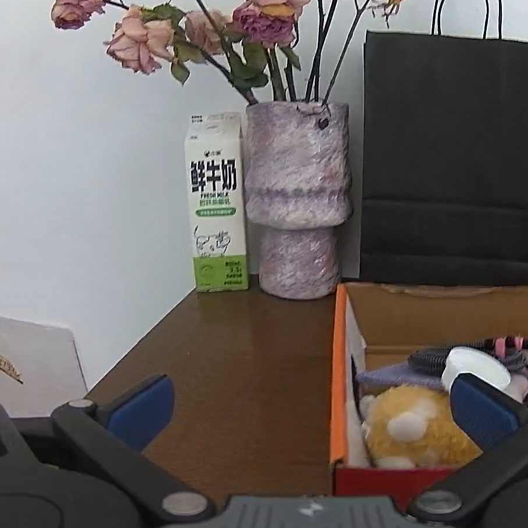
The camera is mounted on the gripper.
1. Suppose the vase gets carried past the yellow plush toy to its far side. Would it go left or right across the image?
right
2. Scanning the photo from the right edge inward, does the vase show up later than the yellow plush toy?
yes
